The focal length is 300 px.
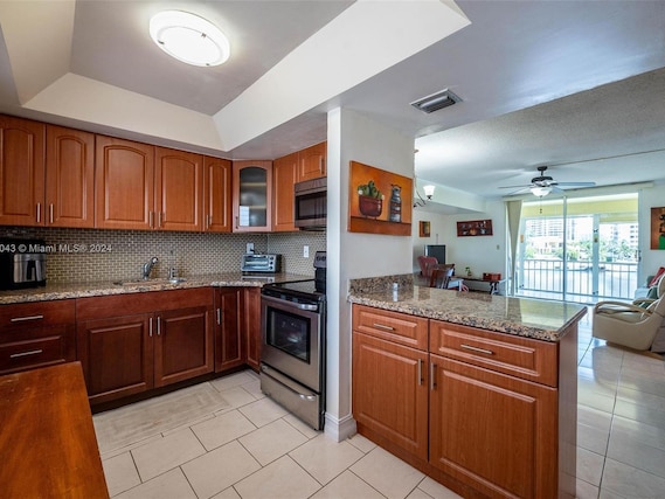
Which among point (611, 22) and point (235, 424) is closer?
point (611, 22)

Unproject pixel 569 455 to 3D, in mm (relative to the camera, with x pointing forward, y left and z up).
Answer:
(1366, -1078, -935)

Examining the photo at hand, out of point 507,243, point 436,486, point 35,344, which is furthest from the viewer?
point 507,243

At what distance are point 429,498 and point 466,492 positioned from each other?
0.18 metres

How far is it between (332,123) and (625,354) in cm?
415

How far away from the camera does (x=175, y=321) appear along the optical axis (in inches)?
98.1

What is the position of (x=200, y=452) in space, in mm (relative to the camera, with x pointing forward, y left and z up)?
(1808, 781, -1203)

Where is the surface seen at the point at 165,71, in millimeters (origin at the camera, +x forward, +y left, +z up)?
(2051, 1119, 1190)

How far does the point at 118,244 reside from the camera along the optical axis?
279 cm

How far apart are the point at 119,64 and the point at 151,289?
5.06ft

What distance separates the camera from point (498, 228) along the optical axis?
281 inches

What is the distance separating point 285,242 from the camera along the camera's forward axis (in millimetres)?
3508

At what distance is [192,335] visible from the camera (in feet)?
8.46

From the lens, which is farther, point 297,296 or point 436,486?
point 297,296

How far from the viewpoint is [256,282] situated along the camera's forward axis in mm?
2691

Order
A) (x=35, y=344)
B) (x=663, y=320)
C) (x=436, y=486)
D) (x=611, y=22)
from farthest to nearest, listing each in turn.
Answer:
1. (x=663, y=320)
2. (x=35, y=344)
3. (x=436, y=486)
4. (x=611, y=22)

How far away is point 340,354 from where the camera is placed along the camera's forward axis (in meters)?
1.97

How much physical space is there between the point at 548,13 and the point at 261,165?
8.28 ft

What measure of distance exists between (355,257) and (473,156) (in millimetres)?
2829

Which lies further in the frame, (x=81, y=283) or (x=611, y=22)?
(x=81, y=283)

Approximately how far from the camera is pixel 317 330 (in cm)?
201

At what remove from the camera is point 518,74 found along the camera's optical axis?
1.54 m

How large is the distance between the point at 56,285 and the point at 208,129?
174 cm
